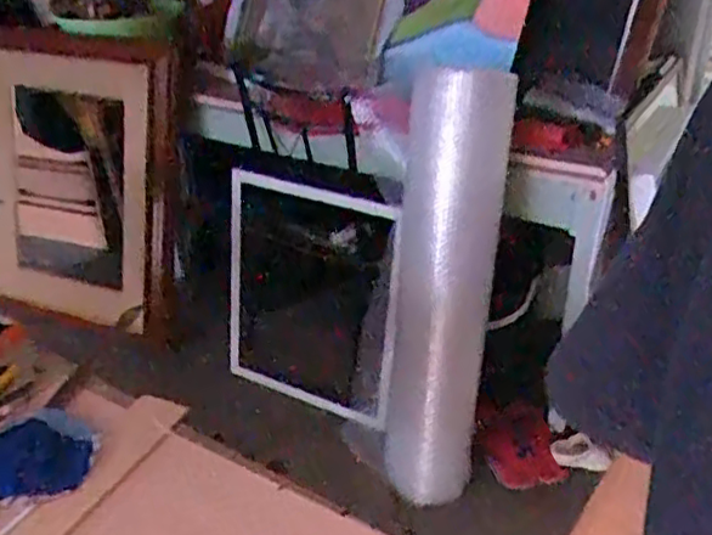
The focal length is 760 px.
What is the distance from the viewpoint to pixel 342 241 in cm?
205.1

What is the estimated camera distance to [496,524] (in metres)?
1.786

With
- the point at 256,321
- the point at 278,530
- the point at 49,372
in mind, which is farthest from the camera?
the point at 256,321

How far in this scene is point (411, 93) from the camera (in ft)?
6.117

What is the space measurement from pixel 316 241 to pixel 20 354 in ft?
3.469

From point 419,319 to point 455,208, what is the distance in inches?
15.50

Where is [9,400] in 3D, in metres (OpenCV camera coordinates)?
(-0.467, 0.179, 1.026)

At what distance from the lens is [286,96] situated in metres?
1.895

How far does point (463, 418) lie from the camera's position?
179.4 centimetres

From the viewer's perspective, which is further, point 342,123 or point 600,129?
point 342,123

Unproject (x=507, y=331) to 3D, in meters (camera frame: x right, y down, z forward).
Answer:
(0.358, 0.151, 1.805)

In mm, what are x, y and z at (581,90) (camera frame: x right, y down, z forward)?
(544, -426, 1837)

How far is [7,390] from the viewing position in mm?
1046

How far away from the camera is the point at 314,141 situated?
2.044 metres

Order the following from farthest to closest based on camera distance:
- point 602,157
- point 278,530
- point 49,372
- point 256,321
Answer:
1. point 256,321
2. point 602,157
3. point 49,372
4. point 278,530

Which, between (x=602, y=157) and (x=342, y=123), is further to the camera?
(x=342, y=123)

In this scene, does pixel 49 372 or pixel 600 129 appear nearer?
pixel 49 372

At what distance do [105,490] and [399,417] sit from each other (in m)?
1.173

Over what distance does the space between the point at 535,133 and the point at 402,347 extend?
0.610 m

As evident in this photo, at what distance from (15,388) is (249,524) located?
0.435 m

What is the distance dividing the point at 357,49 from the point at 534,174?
73.1cm

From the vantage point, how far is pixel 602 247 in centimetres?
173.2

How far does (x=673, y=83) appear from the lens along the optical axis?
6.574 feet
